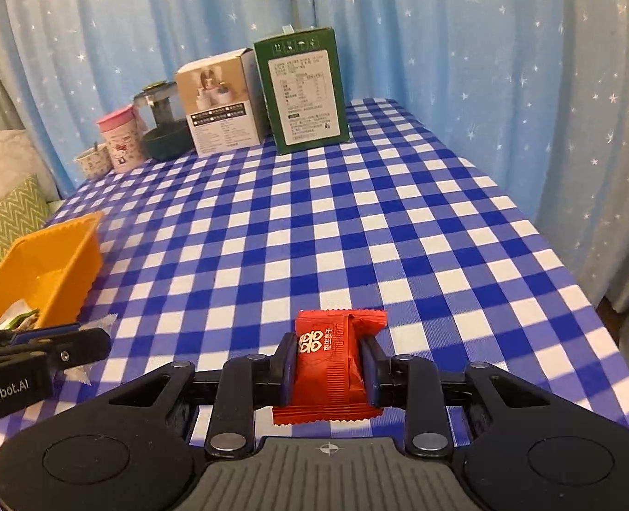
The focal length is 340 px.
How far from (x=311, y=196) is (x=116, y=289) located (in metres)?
0.28

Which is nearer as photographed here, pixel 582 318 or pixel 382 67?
pixel 582 318

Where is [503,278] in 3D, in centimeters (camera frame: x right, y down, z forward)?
(17.7, 2.2, 29.0)

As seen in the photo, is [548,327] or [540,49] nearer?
[548,327]

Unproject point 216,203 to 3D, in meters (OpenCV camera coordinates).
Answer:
(-0.140, -0.075, 0.479)

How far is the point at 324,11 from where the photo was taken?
0.66 metres

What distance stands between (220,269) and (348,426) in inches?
9.23

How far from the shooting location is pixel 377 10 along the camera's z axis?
658 millimetres

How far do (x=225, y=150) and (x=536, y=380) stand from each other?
24.59 inches

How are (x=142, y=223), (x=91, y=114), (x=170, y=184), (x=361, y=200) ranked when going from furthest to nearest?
(x=91, y=114)
(x=170, y=184)
(x=142, y=223)
(x=361, y=200)

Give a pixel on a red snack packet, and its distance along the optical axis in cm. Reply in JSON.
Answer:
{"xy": [330, 361], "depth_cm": 12.4}

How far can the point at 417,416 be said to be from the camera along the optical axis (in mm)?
65

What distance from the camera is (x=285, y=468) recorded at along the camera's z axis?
0.05 meters

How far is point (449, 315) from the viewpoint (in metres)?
0.27

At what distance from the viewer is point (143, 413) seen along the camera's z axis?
62 mm

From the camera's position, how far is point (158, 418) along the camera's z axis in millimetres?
61

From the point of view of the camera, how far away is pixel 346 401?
0.384ft

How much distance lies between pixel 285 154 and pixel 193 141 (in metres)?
0.26
